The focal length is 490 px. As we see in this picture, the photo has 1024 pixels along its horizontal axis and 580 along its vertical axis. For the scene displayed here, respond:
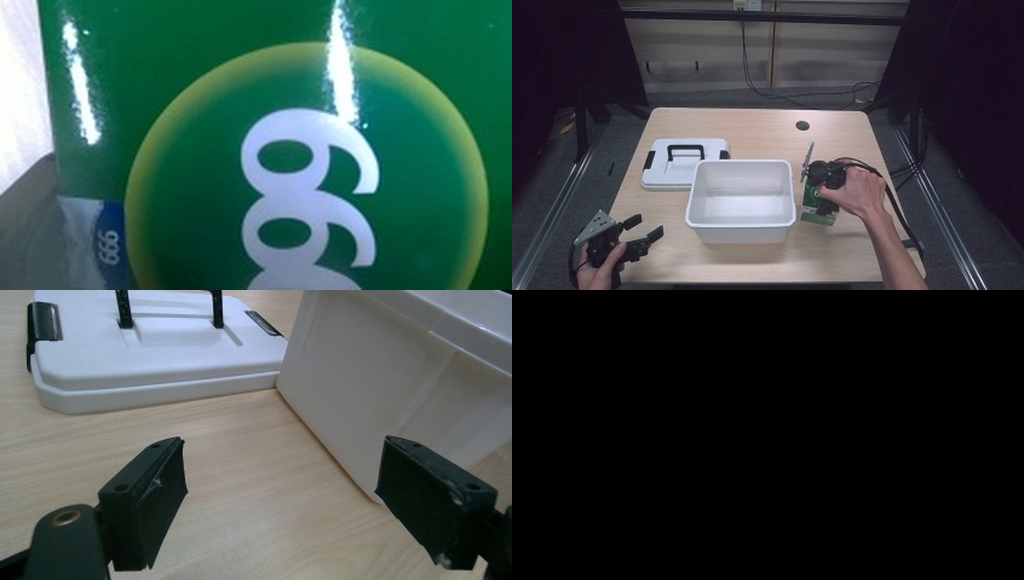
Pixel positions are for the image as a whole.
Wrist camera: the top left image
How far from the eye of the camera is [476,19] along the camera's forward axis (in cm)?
6.9

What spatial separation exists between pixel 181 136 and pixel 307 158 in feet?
0.063

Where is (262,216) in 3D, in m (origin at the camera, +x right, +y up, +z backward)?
(0.001, -0.011, -0.075)

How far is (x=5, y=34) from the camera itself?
0.175 meters

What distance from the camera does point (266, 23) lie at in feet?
0.226

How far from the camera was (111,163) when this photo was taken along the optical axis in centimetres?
7.5

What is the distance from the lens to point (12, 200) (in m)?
0.076

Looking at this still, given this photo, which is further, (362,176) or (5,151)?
(5,151)

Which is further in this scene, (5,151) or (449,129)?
(5,151)

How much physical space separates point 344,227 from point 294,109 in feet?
0.066

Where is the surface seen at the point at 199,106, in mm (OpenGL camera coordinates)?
(-8, 6, -72)

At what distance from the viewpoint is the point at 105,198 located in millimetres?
76

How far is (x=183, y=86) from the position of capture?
0.071m

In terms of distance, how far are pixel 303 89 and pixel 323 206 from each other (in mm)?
18

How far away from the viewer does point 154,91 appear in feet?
0.235
